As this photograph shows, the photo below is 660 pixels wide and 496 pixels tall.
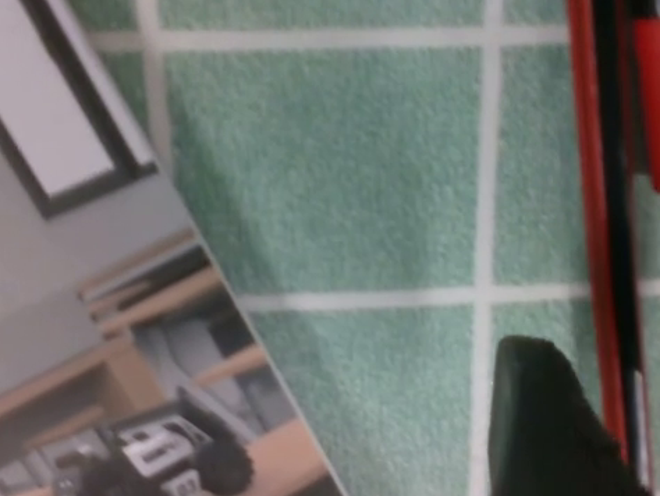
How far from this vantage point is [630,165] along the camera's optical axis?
120 millimetres

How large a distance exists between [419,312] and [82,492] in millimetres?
59

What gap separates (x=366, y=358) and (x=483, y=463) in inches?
1.07

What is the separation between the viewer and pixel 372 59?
11.6 cm

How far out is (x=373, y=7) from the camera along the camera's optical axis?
0.375ft

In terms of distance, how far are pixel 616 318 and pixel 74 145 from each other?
0.271ft

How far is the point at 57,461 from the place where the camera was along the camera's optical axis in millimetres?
131

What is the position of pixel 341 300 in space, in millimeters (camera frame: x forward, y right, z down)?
(127, 2, 8)

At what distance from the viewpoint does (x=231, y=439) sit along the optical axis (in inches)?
5.17

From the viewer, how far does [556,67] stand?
0.387 feet

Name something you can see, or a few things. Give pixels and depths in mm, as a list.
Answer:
- pen (598,172): 120 mm

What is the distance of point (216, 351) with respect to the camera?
0.415 feet

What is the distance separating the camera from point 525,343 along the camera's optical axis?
0.111 meters

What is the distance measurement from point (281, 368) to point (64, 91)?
0.167ft

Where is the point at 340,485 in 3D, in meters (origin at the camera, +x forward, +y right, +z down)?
(0.136, 0.002, 0.038)
